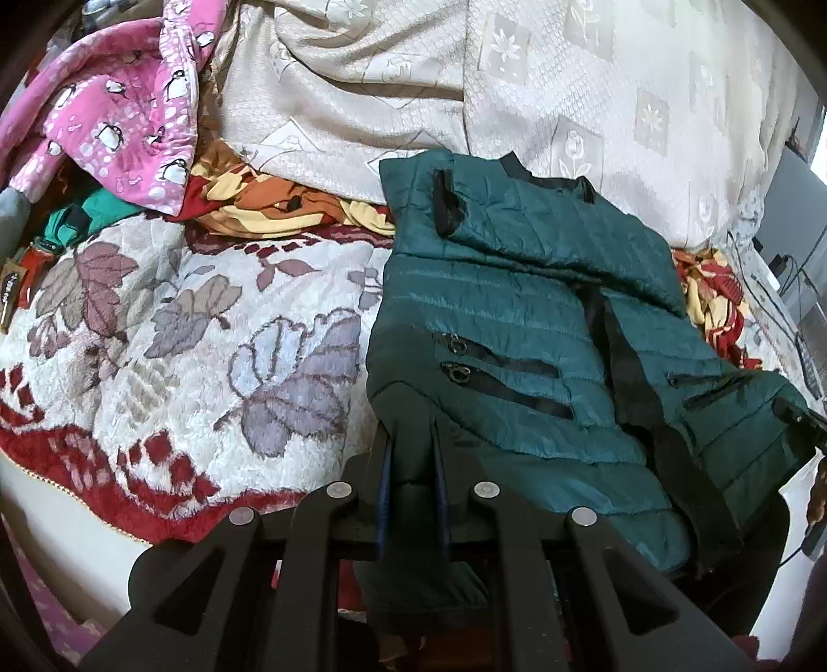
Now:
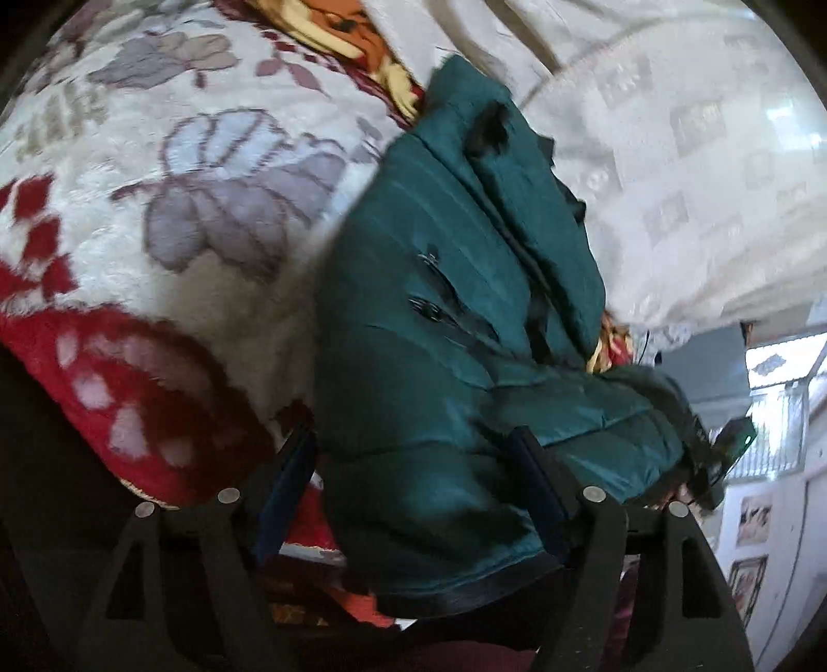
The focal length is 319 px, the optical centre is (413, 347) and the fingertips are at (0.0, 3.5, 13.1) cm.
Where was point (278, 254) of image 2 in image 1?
[338, 414]
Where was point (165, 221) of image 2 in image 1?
[256, 429]
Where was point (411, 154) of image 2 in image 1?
[400, 270]
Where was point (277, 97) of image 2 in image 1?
[283, 300]
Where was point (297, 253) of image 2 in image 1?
[353, 404]
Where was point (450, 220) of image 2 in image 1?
[455, 297]
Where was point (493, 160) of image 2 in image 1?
[465, 224]
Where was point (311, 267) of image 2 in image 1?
[369, 408]
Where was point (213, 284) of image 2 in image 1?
[305, 454]
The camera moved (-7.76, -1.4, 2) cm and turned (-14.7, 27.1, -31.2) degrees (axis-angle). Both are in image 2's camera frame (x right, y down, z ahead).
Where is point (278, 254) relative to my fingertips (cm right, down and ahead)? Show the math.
In image 1: (338, 414)
Lens distortion: small
With the camera's turn undone = (338, 414) rotated by (14.7, -27.1, 31.2) degrees = (142, 229)
Parallax in x = 142 - 278 = -136 px
Pixels from centre = 142 - 413 = -271 px
Depth = (focal length × move right - pixels from centre × move ahead) / parallax = (319 × (-7.76) - (-271) × 2) / (-136) = (-2475.44 - (-542)) / (-136) = -1933.44 / (-136) = 14.2 cm
Right of the camera ≈ -6.7 cm
Down from the camera ≈ -4.6 cm
Offset = (right, down, depth) - fingertips = (-6.7, -4.6, 14.2) - (0.0, 3.5, 13.1) = (-6.7, -8.1, 1.1) cm
Is that point where the fingertips would close? no
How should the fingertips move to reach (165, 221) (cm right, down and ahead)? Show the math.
In image 1: (256, 429)
Lens distortion: too large to triangulate
Depth ≈ 11.4 cm
Right of the camera ≈ -12.5 cm
Down from the camera ≈ -6.3 cm
Offset = (right, down, depth) - fingertips = (-12.5, -6.3, 11.4) - (0.0, 3.5, 13.1) = (-12.5, -9.8, -1.7) cm
Is that point where the fingertips would close? no
